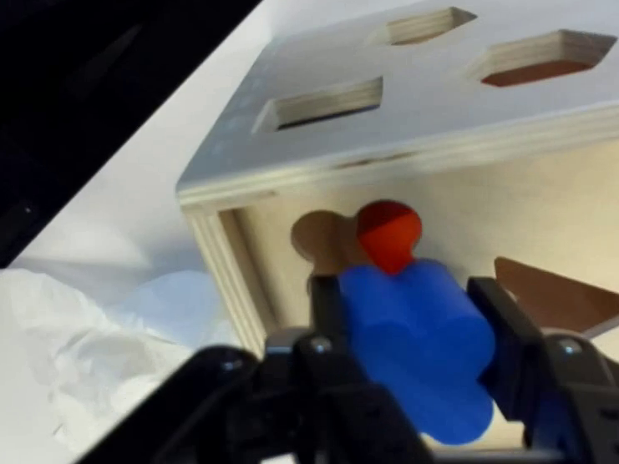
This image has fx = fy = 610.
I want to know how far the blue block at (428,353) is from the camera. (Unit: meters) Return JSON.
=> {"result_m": 0.142}
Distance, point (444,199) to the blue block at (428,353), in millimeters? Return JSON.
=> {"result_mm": 49}
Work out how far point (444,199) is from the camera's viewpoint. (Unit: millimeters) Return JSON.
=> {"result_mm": 172}
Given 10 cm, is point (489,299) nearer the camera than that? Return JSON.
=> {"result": false}
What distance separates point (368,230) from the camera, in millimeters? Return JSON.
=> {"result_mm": 176}
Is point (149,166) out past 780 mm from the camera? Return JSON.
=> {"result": false}
